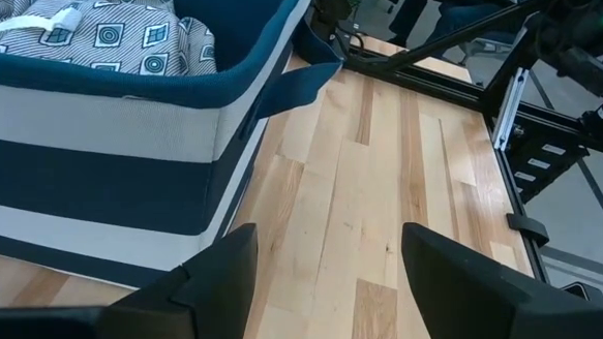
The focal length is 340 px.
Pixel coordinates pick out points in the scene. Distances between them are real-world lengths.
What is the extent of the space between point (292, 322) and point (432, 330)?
0.829ft

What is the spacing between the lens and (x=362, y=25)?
301.8cm

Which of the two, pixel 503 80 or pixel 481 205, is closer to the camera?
pixel 481 205

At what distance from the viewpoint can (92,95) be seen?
4.01 inches

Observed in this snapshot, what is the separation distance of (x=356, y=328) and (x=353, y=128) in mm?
316

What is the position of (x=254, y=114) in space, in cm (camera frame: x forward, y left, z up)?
(18.2, 2.5, 3.0)

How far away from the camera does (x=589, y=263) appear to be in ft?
5.428

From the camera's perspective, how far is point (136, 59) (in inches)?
8.53

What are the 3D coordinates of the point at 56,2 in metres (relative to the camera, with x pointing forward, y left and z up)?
(0.222, 0.162, 0.110)

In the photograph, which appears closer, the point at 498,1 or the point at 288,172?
the point at 288,172

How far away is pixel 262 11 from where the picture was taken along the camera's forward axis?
1.073 feet

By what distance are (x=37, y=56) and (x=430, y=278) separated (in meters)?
0.241

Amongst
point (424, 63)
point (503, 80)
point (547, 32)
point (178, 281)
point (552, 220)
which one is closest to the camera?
point (178, 281)

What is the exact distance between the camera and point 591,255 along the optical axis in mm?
1693

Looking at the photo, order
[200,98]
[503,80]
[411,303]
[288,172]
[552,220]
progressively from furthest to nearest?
[552,220], [503,80], [288,172], [411,303], [200,98]

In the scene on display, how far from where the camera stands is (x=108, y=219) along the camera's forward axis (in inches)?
6.74

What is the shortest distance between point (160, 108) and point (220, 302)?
2.63 inches

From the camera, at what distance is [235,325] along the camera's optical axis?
0.080 meters

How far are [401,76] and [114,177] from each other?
0.630 meters

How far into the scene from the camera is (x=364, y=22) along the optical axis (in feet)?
10.099

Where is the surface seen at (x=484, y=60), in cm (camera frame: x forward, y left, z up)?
(241.6, -132.9, 79.1)

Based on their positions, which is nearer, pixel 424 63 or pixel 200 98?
pixel 200 98
